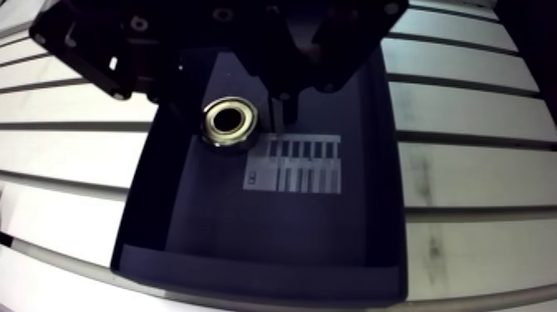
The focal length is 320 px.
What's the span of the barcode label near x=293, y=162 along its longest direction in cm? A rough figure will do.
5

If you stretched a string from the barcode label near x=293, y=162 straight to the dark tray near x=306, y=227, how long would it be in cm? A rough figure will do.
4

